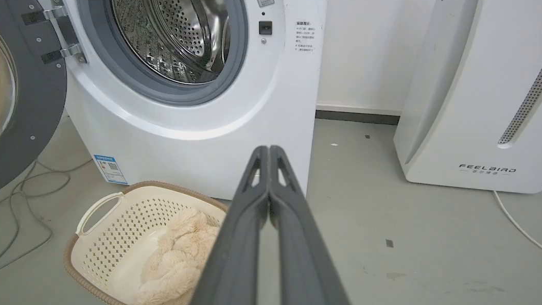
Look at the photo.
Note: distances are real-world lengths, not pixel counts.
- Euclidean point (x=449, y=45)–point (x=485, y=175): 388 millimetres.
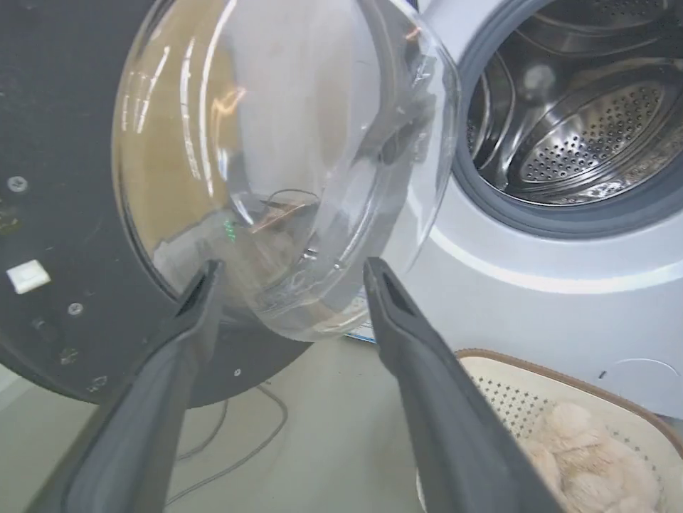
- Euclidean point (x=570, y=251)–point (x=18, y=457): 934 millimetres.
